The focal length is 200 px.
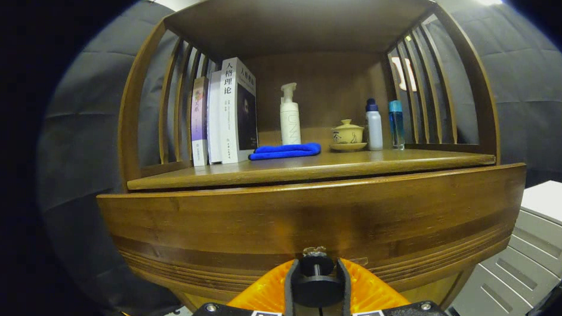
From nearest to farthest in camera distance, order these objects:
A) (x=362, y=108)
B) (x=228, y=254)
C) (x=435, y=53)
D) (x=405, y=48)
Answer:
(x=228, y=254), (x=435, y=53), (x=405, y=48), (x=362, y=108)

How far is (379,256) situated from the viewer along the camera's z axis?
0.432ft

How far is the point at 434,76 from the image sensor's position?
274 mm

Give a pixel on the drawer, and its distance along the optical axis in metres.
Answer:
[312,222], 0.139 metres

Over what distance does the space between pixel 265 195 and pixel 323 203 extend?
0.044 meters

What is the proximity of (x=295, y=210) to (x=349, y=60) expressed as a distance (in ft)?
1.859

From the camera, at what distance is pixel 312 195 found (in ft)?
0.454

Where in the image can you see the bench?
[312,168]

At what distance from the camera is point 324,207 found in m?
0.137

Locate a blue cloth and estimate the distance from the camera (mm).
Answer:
(284, 151), 396 mm

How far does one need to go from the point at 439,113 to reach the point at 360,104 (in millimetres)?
252

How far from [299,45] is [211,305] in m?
0.622

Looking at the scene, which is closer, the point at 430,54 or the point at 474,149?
the point at 474,149

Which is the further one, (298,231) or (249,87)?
(249,87)

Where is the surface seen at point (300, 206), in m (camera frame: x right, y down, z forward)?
(0.014, 0.041, 0.140)

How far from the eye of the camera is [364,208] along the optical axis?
5.23 inches

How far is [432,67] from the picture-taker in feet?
0.884

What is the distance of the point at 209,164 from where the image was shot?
1.407 feet

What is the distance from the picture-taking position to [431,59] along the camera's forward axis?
26.6cm

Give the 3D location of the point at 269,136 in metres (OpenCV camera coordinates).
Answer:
(-0.034, -0.069, 0.549)

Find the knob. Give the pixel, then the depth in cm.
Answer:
[316, 283], 10.0 cm
